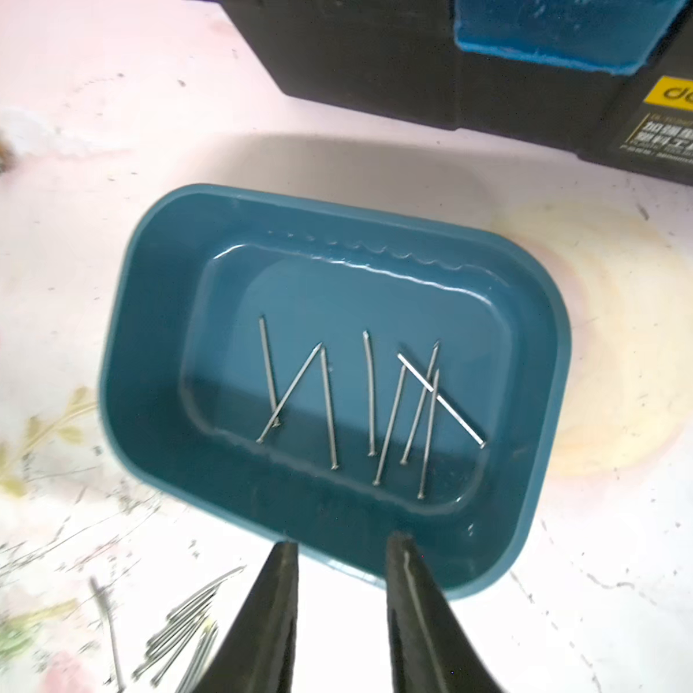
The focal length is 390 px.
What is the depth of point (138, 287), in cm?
24.2
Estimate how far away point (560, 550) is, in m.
0.22
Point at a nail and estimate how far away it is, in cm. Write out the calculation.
Position in the image: (402, 367)
Edges: (376, 485), (404, 367)
Size in the image = sqrt((404 - 376)^2 + (485 - 367)^2) = 121 px
True size: about 7.3 cm
Distance from the camera = focal length * true size / size in the image = 390 * 7.3 / 121 = 23.5 cm
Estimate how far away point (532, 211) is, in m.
0.23
